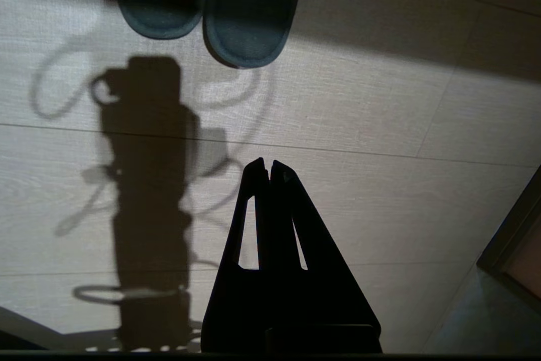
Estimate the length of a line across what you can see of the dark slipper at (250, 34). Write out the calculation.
True size ≈ 7.8 cm
Endpoints: (206, 34), (288, 34)
Size in the image = 288 - 206 = 82 px
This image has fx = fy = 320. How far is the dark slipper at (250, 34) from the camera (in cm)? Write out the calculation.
Depth = focal length · true size / size in the image = 320 · 7.8 / 82 = 30.4 cm
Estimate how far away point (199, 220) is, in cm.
42.0
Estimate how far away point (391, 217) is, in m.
0.505
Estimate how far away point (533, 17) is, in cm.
39.7
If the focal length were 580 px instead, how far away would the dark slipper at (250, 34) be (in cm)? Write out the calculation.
Depth = focal length · true size / size in the image = 580 · 7.8 / 82 = 55.2 cm
